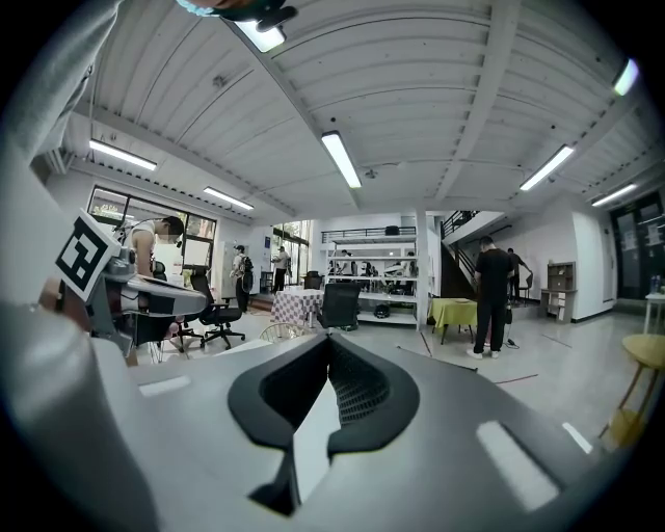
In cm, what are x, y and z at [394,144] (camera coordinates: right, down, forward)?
(93.6, -164.2, 187.8)

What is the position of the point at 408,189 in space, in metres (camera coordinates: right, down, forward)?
(1.731, -1.503, 3.047)

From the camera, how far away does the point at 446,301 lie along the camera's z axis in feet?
7.22

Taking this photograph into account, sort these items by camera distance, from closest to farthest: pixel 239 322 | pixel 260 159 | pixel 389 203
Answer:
1. pixel 260 159
2. pixel 239 322
3. pixel 389 203

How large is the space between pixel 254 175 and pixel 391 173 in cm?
261.4

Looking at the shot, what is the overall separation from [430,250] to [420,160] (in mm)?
3890

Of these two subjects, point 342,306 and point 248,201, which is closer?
point 342,306

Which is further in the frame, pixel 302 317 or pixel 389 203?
pixel 389 203

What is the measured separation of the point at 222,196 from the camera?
2725 mm

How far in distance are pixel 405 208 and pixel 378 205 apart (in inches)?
26.29

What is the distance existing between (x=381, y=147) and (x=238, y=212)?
4561mm

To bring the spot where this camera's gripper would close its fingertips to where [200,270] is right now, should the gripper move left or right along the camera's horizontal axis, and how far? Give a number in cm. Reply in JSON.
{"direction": "left", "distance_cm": 189.6}

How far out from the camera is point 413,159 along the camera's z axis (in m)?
2.11

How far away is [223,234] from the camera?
4261 millimetres

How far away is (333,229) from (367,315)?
365.1cm

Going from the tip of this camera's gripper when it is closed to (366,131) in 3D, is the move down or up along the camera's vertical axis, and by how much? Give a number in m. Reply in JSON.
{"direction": "up", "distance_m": 1.725}

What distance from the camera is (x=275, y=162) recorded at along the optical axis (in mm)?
2367

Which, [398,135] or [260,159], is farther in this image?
[260,159]

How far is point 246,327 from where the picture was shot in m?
2.64

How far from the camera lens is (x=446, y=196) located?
307.3 centimetres

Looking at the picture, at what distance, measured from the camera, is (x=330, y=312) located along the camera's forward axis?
6.376 feet

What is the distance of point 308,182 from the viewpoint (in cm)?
302.8

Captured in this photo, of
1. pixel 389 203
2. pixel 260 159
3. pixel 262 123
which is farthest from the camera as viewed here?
pixel 389 203

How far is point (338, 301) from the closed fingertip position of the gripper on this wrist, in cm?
192.9

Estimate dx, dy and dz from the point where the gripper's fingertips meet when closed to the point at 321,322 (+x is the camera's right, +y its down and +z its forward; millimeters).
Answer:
(-101, 815, 1913)

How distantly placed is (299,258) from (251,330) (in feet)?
11.35

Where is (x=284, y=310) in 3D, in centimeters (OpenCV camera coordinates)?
(-69.8, 79.8, 229.2)
